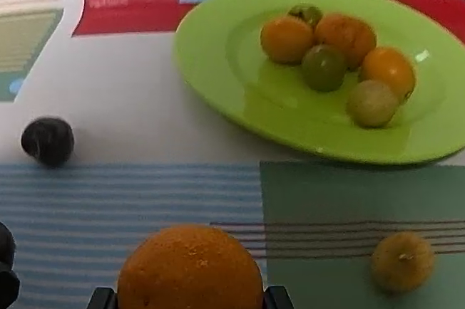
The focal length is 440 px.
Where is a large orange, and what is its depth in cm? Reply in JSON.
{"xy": [188, 283], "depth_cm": 9.9}
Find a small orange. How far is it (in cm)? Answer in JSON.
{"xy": [386, 65], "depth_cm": 23.9}
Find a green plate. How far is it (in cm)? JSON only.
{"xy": [220, 58], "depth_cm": 27.7}
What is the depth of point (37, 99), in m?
0.276
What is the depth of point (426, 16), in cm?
33.3
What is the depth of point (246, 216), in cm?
20.4
